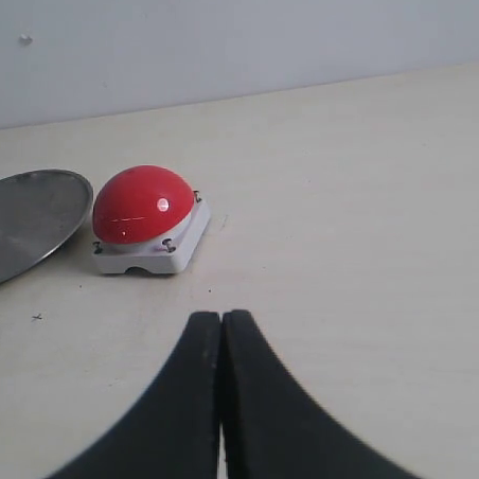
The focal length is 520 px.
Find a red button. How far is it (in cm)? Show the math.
Pixel: (147, 198)
Edges: (94, 204), (193, 204)
Size in pixels = 193 - 94 = 99 px
True size ≈ 8.6 cm
Depth = focal length · true size / size in pixels = 520 · 8.6 / 99 = 45.2 cm
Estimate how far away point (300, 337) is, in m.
0.359
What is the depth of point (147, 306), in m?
0.421
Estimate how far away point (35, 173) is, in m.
0.643
